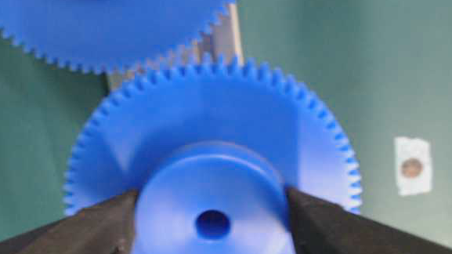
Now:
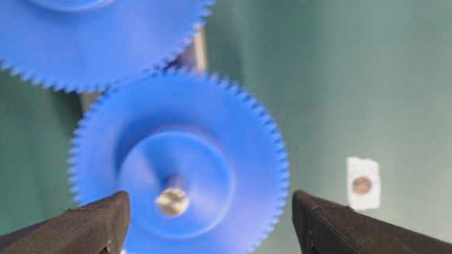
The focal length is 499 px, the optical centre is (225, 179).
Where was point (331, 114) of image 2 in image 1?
[377, 90]
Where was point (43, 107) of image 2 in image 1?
[59, 92]
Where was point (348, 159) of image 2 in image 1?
[397, 139]
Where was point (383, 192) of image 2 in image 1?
[434, 174]
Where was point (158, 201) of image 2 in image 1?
moved
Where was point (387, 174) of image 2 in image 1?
[439, 155]
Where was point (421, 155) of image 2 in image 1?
out of view
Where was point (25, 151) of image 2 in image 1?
[41, 142]
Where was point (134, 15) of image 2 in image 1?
out of view
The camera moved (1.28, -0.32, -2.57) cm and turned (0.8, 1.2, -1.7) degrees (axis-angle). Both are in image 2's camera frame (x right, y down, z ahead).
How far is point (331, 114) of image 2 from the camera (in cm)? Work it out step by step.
In image 1: (377, 90)
Lens distortion: small
Corrected for the turn = (377, 90) rotated by (-0.8, -1.2, 1.7) degrees = (368, 102)
Shift in x = 368 - 331 = 37 px
Pixels from centre = 368 - 225 = 143 px
Depth = (focal length · move right - pixels from centre · move ahead) / shift = (499 · 1.28 - 143 · (-2.57)) / 37 = (638.72 - (-367.51)) / 37 = 1006.23 / 37 = 27.2 cm
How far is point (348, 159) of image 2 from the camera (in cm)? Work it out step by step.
In image 1: (397, 139)
Lens distortion: small
Corrected for the turn = (397, 139) rotated by (-0.8, -1.2, 1.7) degrees = (386, 151)
Shift in x = 386 - 348 = 38 px
Pixels from centre = 386 - 225 = 161 px
Depth = (focal length · move right - pixels from centre · move ahead) / shift = (499 · 1.28 - 161 · (-2.57)) / 38 = (638.72 - (-413.77)) / 38 = 1052.49 / 38 = 27.7 cm
